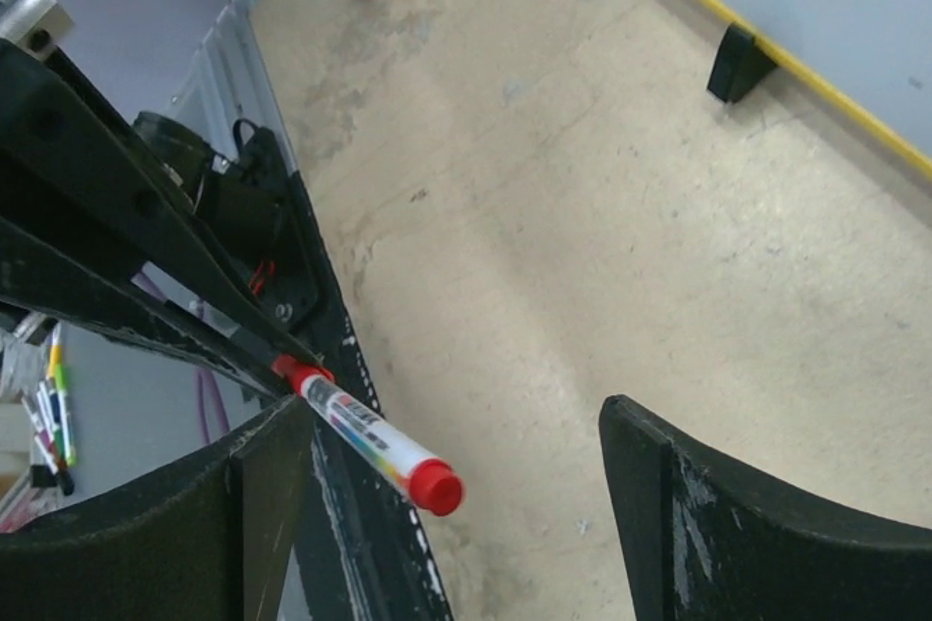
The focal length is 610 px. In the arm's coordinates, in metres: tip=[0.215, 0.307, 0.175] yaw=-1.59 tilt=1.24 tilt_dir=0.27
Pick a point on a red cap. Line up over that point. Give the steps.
Red cap: at (436, 486)
Spot straight below the gripper: (455, 449)
Offset right in the image ≈ 0.013 m, ignoring height (the point only appears left of the landing spot because of the viewpoint)
Offset up in the image ≈ -0.012 m
Image right, in the arm's axes = (cos(yaw), sin(yaw)) = (cos(-1.59), sin(-1.59)) = (-0.019, -1.000)
Image up, in the arm's axes = (-sin(yaw), cos(yaw)) = (1.000, -0.019)
Move = offset right · image right + offset up · image up = 0.013 · (-0.019, -1.000) + (-0.012) · (1.000, -0.019) = (-0.012, -0.013) m
Goal = tip + move = (0.215, 0.307) + (-0.012, -0.013) = (0.203, 0.294) m
Length of the move = √((-0.012)² + (-0.013)²) = 0.018 m
Lined up before the move (within 0.02 m)? 0.018 < 0.02, so yes
